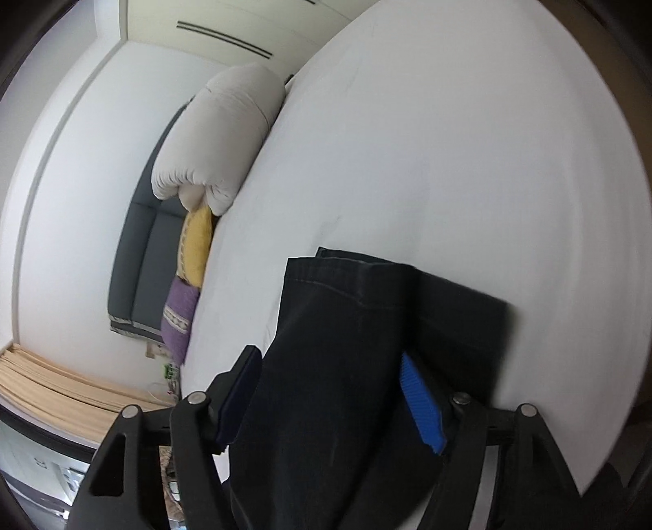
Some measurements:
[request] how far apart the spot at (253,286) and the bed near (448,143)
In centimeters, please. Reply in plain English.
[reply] Around 34.8 cm, point to point.
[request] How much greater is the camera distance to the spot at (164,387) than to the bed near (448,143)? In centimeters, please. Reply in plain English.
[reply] Around 159.5 cm deeper.
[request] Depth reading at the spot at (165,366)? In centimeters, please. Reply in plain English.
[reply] The camera is 164.8 cm from the spot at (165,366).
